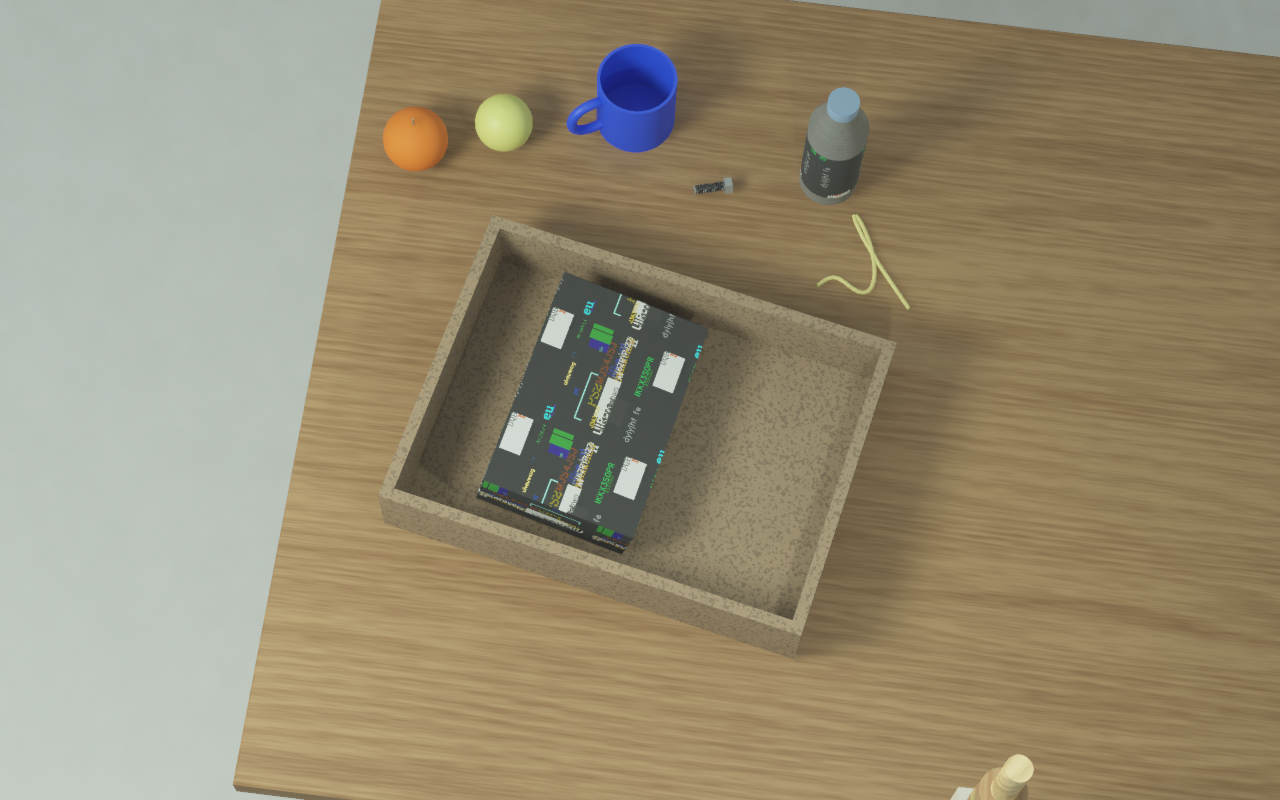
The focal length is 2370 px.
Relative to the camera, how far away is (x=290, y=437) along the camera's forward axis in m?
3.109

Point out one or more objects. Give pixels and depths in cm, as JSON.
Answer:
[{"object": "bolt", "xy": [715, 187], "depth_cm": 233.6}]

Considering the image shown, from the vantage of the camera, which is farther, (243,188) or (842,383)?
(243,188)

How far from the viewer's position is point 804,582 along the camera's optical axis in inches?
86.23

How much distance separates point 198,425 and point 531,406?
3.482ft

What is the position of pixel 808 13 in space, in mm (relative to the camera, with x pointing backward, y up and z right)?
(-2426, 396, 172)

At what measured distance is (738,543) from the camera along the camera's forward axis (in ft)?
7.228

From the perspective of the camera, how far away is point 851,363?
225.2 centimetres

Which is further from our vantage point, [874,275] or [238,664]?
[238,664]

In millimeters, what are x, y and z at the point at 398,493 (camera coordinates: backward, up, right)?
(-2138, -84, -218)

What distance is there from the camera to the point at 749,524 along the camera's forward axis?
221.1cm

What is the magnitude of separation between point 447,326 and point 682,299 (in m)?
0.226

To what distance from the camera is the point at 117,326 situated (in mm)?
3164

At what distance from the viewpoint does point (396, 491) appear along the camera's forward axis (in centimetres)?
213.9

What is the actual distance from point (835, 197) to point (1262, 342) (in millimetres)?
436

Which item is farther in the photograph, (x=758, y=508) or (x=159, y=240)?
(x=159, y=240)

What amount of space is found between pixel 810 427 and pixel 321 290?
1.125 m

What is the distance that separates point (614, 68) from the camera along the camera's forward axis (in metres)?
2.342
